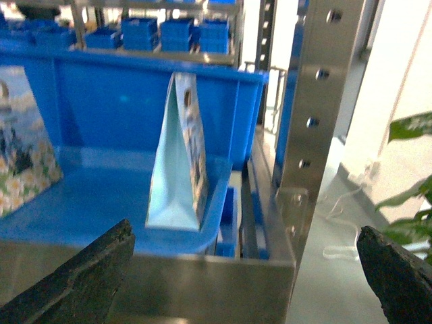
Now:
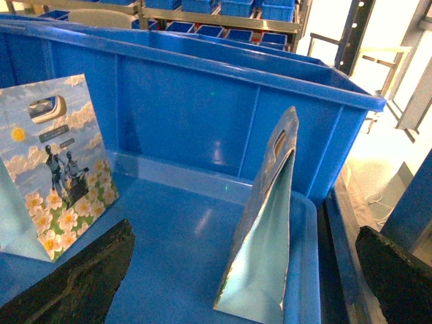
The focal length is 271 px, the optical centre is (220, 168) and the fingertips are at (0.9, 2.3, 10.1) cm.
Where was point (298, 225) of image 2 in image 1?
[218, 175]
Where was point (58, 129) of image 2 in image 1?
[2, 108]
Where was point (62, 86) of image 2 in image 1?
[3, 75]
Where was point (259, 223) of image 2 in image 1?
[166, 141]
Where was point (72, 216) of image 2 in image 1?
[19, 182]
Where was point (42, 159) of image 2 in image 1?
out of view
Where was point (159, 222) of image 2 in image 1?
[101, 190]
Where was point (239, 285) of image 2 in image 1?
[163, 202]
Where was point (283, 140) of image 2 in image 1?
[188, 97]
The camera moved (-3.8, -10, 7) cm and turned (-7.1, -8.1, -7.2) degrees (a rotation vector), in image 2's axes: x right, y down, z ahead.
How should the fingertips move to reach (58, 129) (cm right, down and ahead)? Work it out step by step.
Same point in image 1: (2, 108)
Lens distortion: small
With the camera's turn undone = (2, 108) rotated by (7.1, 8.1, 7.2) degrees = (62, 56)
Parallax in y = 56 - 129 = -73 px
Pixels from centre = 56 - 168 = -112 px
Depth = (focal length · move down - pixels from centre · move ahead) / parallax = (271 · (-10) - (-112) · 7) / (-73) = (-2710 - (-784)) / (-73) = -1926 / (-73) = 26.4 cm
Right of the camera = (x - centre x) · depth / focal length = (58 - 220) · 26.4 / 271 = -15.8 cm
Down from the camera = (y - centre y) · depth / focal length = (129 - 168) · 26.4 / 271 = -3.8 cm
Offset = (right, down, depth) - fingertips = (-15.8, -3.8, 26.4) - (0.9, 2.3, 10.1) = (-16.7, -6.1, 16.3) cm
Would the fingertips close on that exact spot? no
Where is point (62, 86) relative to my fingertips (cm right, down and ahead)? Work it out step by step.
Same point in image 1: (3, 75)
Lens distortion: small
With the camera's turn undone = (3, 75) rotated by (7.1, 8.1, 7.2) degrees = (64, 23)
Parallax in y = 23 - 86 = -63 px
Pixels from centre = 23 - 168 = -145 px
Depth = (focal length · move down - pixels from centre · move ahead) / parallax = (271 · (-10) - (-145) · 7) / (-63) = (-2710 - (-1015)) / (-63) = -1695 / (-63) = 26.9 cm
Right of the camera ≈ -15.9 cm
Down from the camera ≈ -8.2 cm
Offset = (right, down, depth) - fingertips = (-15.9, -8.2, 26.9) - (0.9, 2.3, 10.1) = (-16.8, -10.5, 16.8) cm
Would the fingertips close on that exact spot? no
